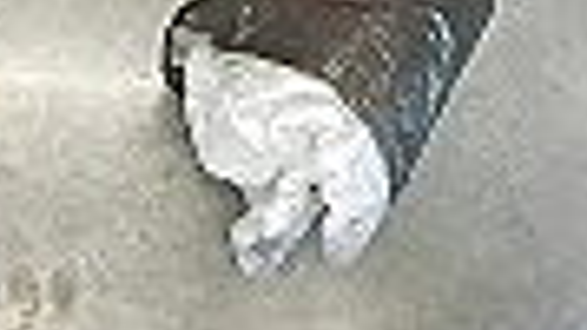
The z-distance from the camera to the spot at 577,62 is 97 cm.
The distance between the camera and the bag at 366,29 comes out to 54 cm.
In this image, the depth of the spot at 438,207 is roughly 82 cm.
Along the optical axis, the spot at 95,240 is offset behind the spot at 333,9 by 14 cm.
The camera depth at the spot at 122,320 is 68 cm.
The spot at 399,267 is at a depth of 78 cm.
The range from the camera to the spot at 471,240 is 83 cm.
